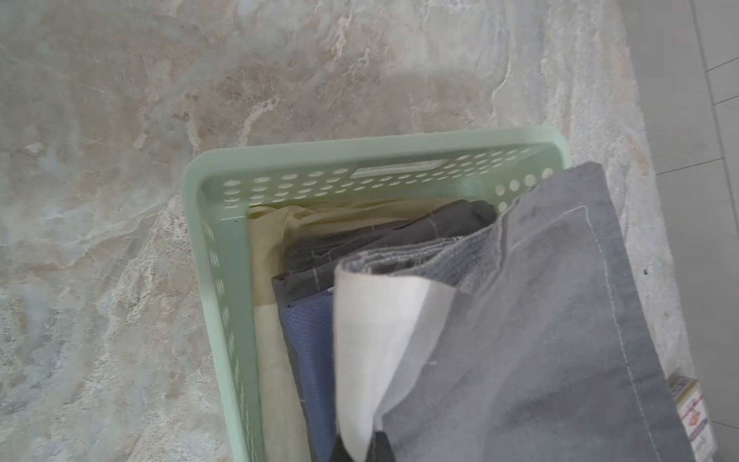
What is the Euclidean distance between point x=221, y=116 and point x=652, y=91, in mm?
501
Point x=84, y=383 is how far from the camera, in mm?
197
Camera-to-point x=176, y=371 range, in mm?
215
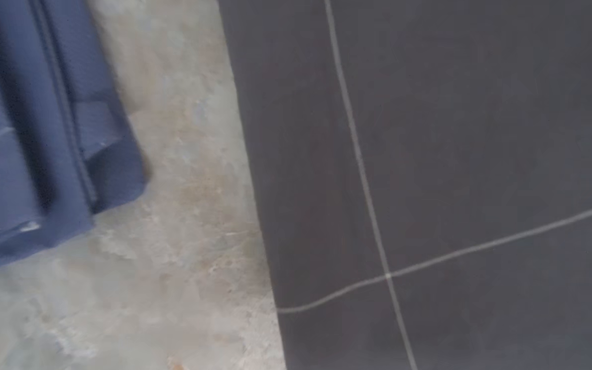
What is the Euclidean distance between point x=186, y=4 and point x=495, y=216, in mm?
125
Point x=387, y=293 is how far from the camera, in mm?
116
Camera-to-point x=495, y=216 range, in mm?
109
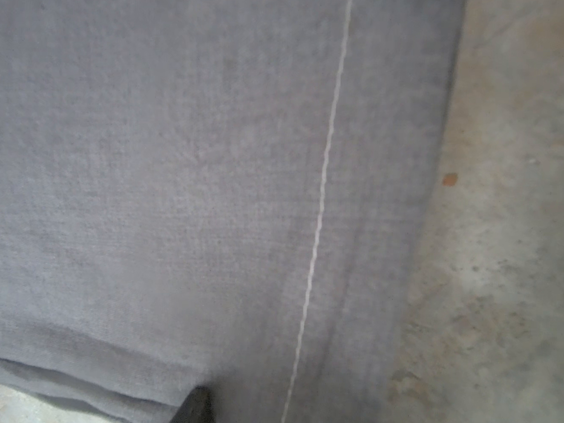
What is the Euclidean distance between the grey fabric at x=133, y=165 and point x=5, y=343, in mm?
97
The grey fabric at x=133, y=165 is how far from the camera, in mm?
79
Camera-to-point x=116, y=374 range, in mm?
98
